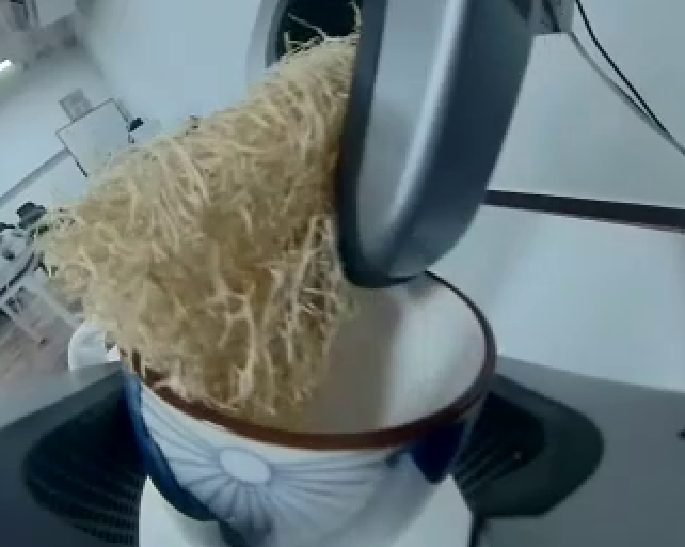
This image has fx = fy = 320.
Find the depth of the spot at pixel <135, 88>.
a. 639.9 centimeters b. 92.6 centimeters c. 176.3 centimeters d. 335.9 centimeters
d
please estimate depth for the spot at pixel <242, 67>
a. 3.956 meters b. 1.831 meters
b
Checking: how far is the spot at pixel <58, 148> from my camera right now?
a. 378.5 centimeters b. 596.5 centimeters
a
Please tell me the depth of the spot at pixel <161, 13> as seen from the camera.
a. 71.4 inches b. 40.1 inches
a
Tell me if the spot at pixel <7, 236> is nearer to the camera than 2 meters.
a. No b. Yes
a
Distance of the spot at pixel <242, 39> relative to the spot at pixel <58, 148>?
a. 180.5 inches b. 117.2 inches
a
